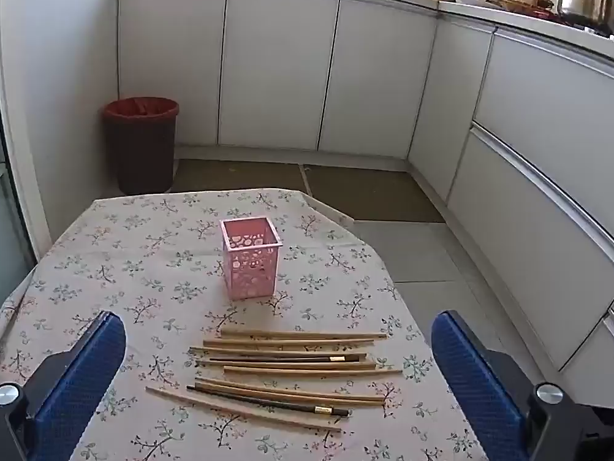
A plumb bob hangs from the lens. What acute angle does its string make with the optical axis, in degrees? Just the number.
56
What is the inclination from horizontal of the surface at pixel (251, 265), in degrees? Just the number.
88
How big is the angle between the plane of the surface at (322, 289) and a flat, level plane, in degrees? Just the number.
0
